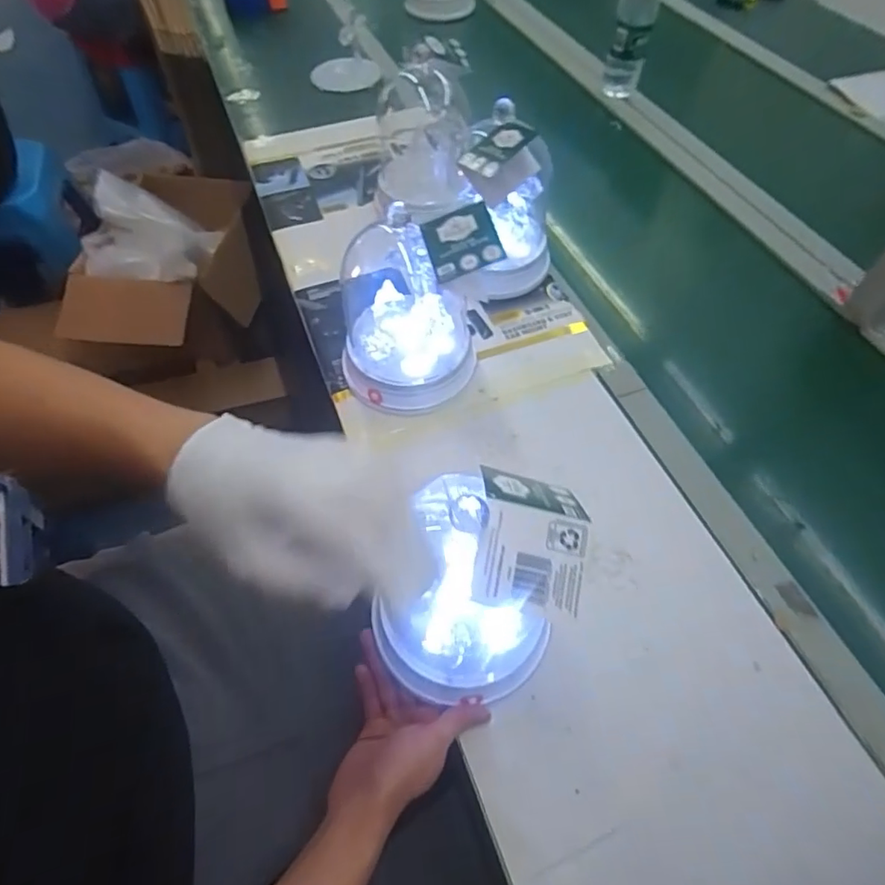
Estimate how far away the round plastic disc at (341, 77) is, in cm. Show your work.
Endpoints: (310, 80), (380, 70)
True size ≈ 13.6 cm
Size in pixels = √((380 - 310)² + (80 - 70)²) = 71 px
Focal length ≈ 550 px
Depth = focal length · true size / size in pixels = 550 · 13.6 / 71 = 105.4 cm
